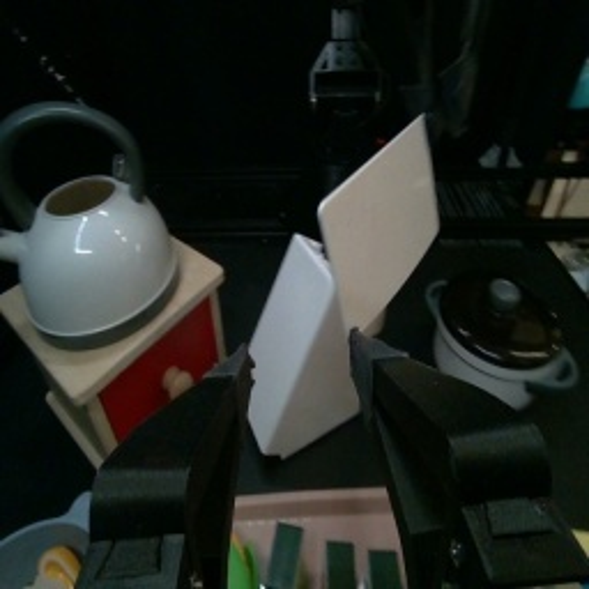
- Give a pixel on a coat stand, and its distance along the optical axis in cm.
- This photo doesn't show any coat stand.
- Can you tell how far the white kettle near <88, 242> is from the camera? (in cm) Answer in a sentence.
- From the look of it, the white kettle near <88, 242> is 26.8 cm from the camera.
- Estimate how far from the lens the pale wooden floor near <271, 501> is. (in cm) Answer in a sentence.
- I'd need a view that shows the pale wooden floor, and this one doesn't.
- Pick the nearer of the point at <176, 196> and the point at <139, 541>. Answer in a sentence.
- Of the point at <176, 196> and the point at <139, 541>, the one in front from the camera's view is the point at <139, 541>.
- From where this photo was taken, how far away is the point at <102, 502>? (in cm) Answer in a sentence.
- The estimated depth of the point at <102, 502> from the camera is 6.8 cm.
